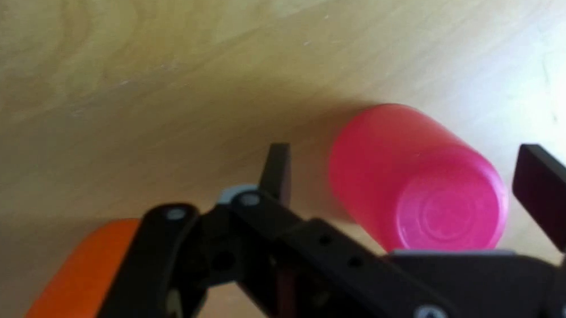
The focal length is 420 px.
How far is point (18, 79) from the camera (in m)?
0.221
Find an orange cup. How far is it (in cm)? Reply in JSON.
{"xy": [87, 272], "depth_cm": 19.0}
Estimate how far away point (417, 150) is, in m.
0.174
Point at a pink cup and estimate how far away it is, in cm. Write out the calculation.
Position in the image: (410, 176)
Edge pixels: (378, 243), (455, 136)
Size in the image = √((455 - 378)² + (243 - 136)²) = 132 px
True size ≈ 5.7 cm
Distance = focal length × true size / size in the image = 420 × 5.7 / 132 = 18.1 cm
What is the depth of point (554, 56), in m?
0.259
